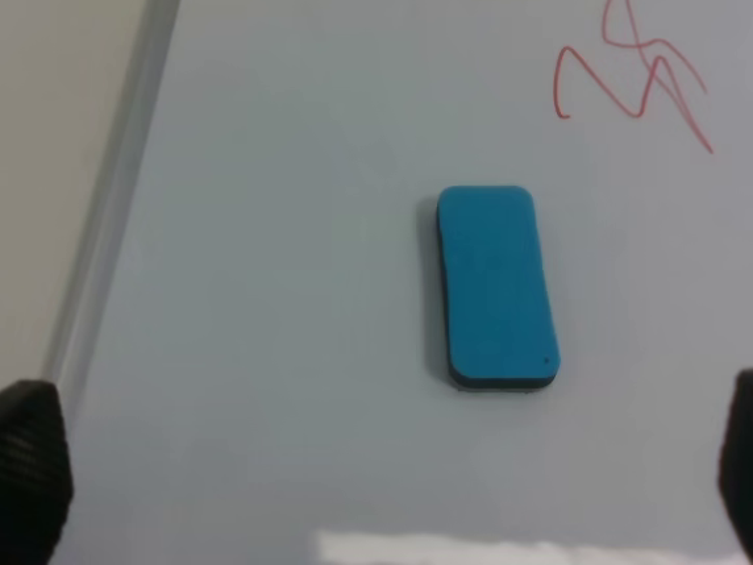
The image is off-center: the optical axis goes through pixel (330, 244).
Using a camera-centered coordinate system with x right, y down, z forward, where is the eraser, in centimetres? (8.1, 2.1, 39.1)
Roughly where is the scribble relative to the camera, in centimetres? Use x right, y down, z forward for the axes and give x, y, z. (18.7, -8.9, 47.9)
